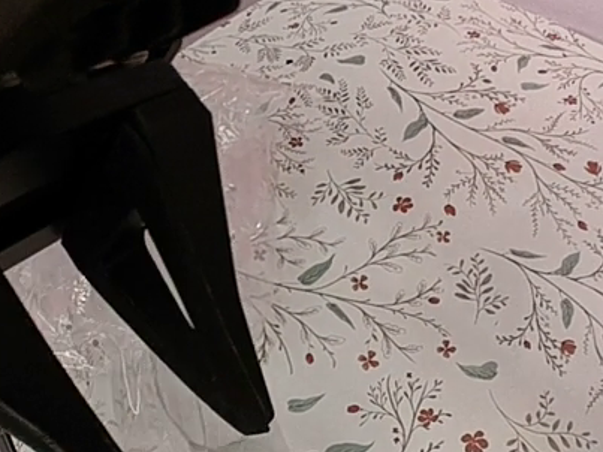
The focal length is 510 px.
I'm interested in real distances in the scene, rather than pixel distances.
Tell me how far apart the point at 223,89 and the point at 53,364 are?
0.51 metres

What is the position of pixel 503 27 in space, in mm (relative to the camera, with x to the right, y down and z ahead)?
(237, -228, 531)

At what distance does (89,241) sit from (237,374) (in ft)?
0.18

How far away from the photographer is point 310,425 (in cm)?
32.2

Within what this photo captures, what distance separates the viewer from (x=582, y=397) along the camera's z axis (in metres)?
0.29

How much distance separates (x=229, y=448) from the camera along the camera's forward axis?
1.057 ft

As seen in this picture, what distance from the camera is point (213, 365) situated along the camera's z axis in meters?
0.12

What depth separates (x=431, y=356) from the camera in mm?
334

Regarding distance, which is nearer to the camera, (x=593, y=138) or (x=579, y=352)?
(x=579, y=352)

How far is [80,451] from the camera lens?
81 millimetres

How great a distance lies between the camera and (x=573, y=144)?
0.41 m

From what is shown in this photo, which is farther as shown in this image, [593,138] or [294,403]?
[593,138]

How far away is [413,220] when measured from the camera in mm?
402

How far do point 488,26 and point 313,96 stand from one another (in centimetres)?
22.8

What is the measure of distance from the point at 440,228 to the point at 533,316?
0.10 m

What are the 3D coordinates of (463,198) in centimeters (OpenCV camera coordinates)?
(13.3, -2.3, 40.5)

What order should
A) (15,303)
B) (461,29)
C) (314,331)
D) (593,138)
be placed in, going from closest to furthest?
(15,303) → (314,331) → (593,138) → (461,29)

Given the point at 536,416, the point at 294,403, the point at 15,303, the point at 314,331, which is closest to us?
the point at 15,303

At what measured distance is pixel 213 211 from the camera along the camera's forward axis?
11.2cm

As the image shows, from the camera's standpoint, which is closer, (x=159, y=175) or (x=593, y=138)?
(x=159, y=175)

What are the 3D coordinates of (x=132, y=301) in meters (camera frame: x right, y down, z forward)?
(-0.046, 0.020, 0.131)

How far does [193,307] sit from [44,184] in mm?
44

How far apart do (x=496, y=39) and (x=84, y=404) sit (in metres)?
0.56
